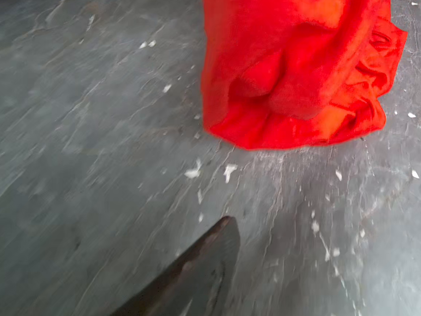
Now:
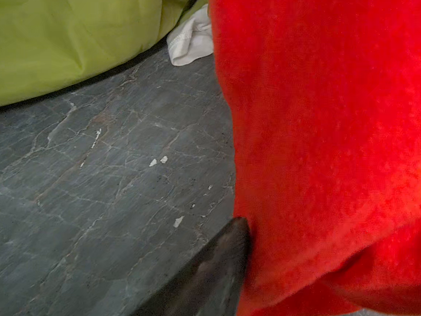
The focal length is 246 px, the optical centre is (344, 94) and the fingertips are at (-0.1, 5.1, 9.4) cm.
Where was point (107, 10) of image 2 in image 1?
out of view
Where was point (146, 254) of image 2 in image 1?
[142, 107]
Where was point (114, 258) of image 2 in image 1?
[117, 108]
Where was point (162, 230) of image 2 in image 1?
[154, 93]
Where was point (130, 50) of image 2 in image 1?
out of view
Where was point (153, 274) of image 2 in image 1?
[150, 119]
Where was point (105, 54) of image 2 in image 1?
out of view
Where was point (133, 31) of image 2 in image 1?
out of view
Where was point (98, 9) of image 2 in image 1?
out of view
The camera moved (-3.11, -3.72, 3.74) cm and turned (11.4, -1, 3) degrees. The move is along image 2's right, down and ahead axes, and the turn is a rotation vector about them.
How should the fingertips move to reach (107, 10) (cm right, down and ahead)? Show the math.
In image 1: out of view, so can't triangulate
Depth by eye ~ 20.9 cm
Right of the camera ~ -20.2 cm
Down from the camera ~ -6.7 cm
Offset = (right, down, depth) - fingertips = (-20.2, -6.7, 20.9) - (-0.1, 5.1, 9.4) = (-20.1, -11.8, 11.5) cm
Would closing now pinch that exact spot? no
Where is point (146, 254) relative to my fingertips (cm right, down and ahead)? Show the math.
In image 1: (142, 107)
Lens distortion: small, but non-square pixels can throw off triangulation
Depth by eye ~ 15.3 cm
Right of the camera ~ -12.3 cm
Down from the camera ~ 9.3 cm
Offset = (right, down, depth) - fingertips = (-12.3, 9.3, 15.3) - (-0.1, 5.1, 9.4) = (-12.2, 4.2, 5.9) cm
Would closing now pinch that exact spot? no
